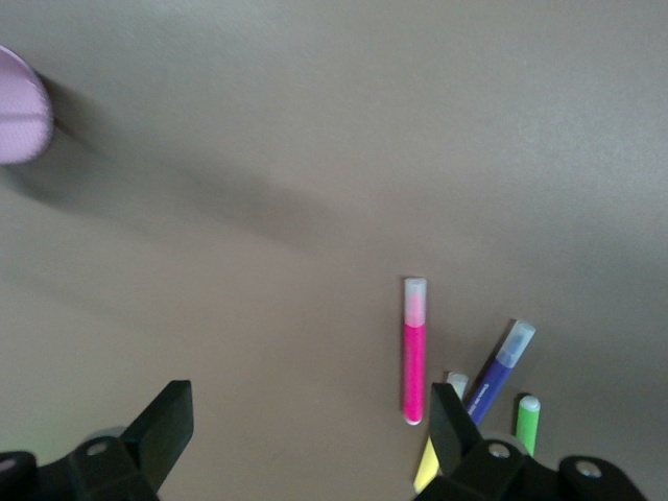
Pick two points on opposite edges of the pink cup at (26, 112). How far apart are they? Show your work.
True size ≈ 6.7 cm
Endpoints: (26, 64), (26, 161)
Apparent size = 161 − 64 = 97 px
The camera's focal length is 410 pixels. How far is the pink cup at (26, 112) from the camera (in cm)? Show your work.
Depth = focal length × true size ÷ apparent size = 410 × 6.7 ÷ 97 = 28.3 cm
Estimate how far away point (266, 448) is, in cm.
37.9
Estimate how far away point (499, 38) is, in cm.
24.6
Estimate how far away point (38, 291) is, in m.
0.343
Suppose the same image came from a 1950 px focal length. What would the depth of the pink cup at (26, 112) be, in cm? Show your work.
Depth = focal length × true size ÷ apparent size = 1950 × 6.7 ÷ 97 = 134.7 cm
